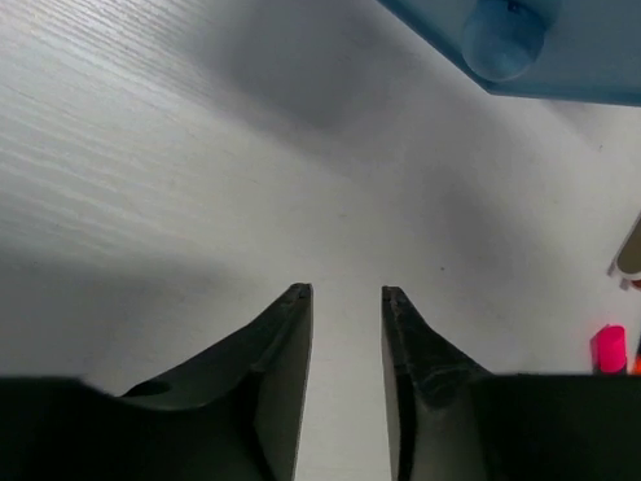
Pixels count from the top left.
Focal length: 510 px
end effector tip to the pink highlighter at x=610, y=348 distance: 331mm
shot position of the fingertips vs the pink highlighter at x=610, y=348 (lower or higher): higher
